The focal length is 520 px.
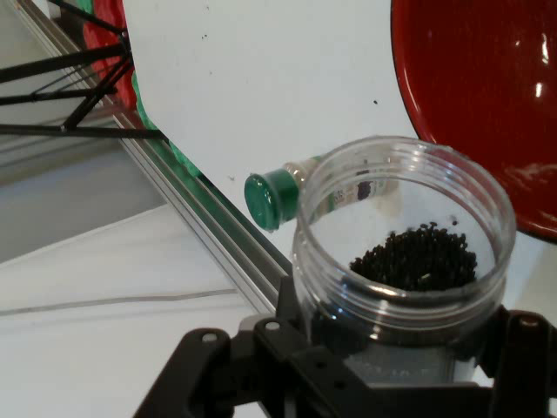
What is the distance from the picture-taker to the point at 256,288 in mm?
726

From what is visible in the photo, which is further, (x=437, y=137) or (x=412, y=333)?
(x=437, y=137)

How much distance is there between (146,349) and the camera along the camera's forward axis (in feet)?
2.457

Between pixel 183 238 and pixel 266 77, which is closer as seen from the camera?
pixel 266 77

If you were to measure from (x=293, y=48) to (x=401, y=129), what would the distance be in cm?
12.8

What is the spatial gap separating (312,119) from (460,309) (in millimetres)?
316

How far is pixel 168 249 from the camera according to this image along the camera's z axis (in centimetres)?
91.1

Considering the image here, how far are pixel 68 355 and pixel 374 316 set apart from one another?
70.7cm

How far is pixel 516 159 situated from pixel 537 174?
0.45 inches

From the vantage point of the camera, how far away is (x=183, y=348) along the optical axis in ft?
0.429

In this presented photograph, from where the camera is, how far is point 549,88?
0.240 m

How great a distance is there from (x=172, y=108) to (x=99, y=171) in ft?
1.461

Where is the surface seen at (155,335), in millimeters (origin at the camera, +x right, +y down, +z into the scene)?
(-179, 184, 768)

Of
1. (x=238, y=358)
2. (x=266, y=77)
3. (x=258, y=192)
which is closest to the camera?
(x=238, y=358)

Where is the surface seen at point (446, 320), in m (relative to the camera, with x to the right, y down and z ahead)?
(0.043, 0.029, 0.135)

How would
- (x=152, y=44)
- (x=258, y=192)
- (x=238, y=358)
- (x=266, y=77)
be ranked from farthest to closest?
(x=152, y=44) → (x=266, y=77) → (x=258, y=192) → (x=238, y=358)

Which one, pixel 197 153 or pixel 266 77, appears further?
pixel 197 153

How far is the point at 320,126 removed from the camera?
427mm

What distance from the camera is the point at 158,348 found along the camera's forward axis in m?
0.749

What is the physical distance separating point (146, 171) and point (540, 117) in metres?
0.896

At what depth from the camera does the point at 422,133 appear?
24.6 cm

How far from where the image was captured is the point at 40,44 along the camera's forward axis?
1.691 metres

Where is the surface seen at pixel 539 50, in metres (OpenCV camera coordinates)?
(0.118, -0.072, 0.240)
